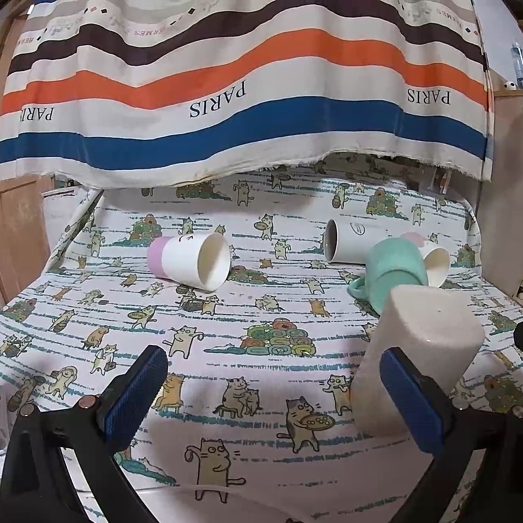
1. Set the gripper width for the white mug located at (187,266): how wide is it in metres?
0.068
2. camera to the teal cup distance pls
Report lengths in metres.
0.271
